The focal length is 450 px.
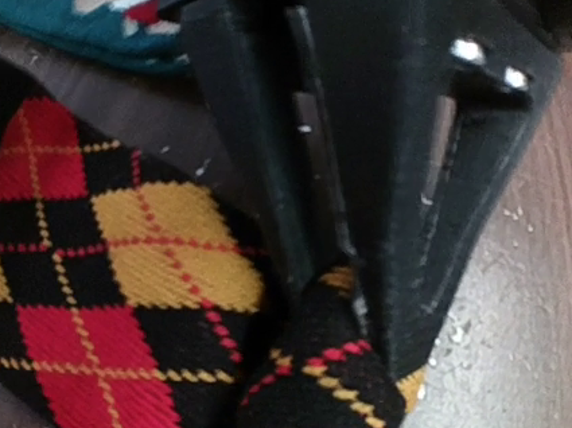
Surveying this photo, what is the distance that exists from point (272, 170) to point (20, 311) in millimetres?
78

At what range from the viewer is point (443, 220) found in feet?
0.282

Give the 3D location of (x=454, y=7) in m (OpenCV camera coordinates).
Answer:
(0.021, -0.027, 0.052)

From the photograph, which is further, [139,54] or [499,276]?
[139,54]

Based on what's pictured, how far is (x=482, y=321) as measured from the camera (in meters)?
0.120

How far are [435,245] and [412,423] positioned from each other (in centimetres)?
5.2

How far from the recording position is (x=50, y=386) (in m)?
0.096

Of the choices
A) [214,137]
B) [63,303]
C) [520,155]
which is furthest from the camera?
[214,137]

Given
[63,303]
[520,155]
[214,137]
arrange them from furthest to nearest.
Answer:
[214,137] > [63,303] > [520,155]

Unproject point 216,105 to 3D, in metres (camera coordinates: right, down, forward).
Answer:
(-0.014, -0.021, 0.087)

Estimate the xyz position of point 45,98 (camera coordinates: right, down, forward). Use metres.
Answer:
(-0.081, -0.038, 0.134)

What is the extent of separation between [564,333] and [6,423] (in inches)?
6.51

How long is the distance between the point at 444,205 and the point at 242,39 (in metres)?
0.050

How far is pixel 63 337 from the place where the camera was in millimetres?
102

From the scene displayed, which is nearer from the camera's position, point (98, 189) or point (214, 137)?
point (98, 189)

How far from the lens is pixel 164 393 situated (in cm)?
9.5

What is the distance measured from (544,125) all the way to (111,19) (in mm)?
183

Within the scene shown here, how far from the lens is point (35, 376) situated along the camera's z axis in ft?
0.319

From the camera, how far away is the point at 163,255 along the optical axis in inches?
4.33

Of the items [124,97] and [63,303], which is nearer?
[63,303]

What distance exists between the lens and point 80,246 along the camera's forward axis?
11.4 centimetres

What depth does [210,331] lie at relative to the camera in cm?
10.0
